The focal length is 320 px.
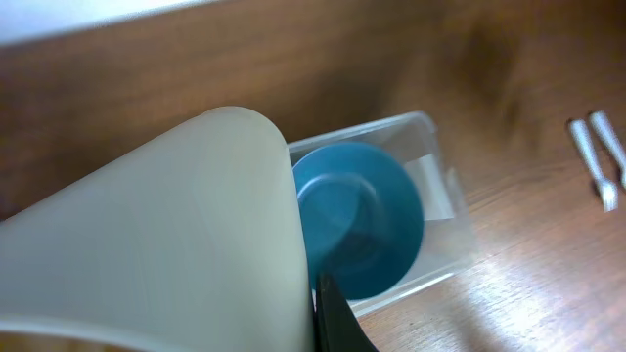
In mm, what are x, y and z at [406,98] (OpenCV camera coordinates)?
(141, -120, 484)

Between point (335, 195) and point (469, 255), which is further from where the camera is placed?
point (335, 195)

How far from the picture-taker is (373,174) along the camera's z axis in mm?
390

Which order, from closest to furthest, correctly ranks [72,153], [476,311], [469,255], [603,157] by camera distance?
[469,255] < [72,153] < [476,311] < [603,157]

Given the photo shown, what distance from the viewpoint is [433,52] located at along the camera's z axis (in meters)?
0.51

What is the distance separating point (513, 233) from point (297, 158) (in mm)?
365

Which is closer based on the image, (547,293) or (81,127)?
(81,127)

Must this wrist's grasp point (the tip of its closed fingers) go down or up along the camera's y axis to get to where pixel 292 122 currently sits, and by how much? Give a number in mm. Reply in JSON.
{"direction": "up", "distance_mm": 109}

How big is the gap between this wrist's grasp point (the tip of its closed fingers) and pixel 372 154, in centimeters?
28.2

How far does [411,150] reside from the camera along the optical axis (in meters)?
0.40

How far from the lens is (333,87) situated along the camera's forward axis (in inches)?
18.25

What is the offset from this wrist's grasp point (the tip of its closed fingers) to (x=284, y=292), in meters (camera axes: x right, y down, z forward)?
(-0.006, -0.007, -0.023)

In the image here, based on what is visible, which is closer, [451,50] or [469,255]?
[469,255]

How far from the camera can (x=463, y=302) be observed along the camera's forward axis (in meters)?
0.45

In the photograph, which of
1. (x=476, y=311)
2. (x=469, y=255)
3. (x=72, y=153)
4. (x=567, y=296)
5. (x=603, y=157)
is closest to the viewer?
(x=469, y=255)

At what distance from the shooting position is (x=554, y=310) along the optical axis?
473mm

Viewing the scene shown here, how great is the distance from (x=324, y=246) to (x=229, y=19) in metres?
0.34

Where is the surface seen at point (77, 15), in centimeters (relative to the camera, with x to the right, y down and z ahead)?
(-29.6, -20.3, 39.4)

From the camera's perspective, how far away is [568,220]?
1.650 feet

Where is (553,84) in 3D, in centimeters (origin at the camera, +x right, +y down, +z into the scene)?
(41.4, -15.9, 54.3)

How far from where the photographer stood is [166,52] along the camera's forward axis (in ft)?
1.40

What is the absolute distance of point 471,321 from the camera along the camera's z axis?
445 millimetres

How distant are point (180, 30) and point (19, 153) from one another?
9.74 inches

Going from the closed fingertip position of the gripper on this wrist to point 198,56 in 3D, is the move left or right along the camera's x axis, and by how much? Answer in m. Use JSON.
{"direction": "left", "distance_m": 0.157}

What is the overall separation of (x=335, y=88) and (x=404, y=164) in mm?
150

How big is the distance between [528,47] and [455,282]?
424 mm

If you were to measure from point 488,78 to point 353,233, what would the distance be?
0.35 metres
